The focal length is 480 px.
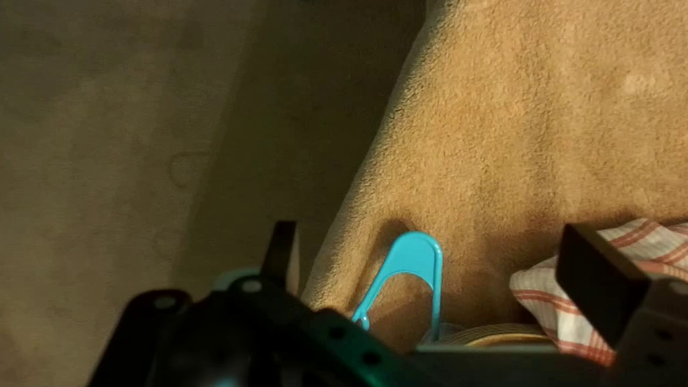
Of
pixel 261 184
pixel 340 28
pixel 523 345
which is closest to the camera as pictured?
pixel 523 345

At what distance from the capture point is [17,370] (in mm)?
1519

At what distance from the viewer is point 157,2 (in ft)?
3.90

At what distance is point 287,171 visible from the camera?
1260 millimetres

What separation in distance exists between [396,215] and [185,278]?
1.07 meters

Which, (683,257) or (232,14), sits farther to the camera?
(232,14)

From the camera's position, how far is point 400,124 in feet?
1.41

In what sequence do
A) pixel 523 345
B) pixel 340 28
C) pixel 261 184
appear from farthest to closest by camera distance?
pixel 261 184
pixel 340 28
pixel 523 345

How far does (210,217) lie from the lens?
131.6cm

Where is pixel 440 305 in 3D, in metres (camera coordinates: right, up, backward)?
(0.092, -0.107, -0.465)

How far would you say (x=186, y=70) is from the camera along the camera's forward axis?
4.011ft

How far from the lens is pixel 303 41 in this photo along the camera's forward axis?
3.848 ft

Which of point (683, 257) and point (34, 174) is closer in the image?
point (683, 257)

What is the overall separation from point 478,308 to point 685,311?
36.7 cm

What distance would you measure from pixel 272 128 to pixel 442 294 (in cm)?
86.1

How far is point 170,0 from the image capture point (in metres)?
1.18

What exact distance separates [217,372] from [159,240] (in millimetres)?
1331

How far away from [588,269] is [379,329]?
0.35 metres

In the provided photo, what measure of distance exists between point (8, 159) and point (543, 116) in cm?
144.0

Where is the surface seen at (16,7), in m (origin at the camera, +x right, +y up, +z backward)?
(-0.843, 0.479, -1.227)

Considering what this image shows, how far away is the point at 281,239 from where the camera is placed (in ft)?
0.46

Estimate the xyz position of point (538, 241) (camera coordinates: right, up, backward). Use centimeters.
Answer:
(17.6, -4.4, -44.3)

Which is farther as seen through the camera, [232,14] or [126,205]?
[126,205]
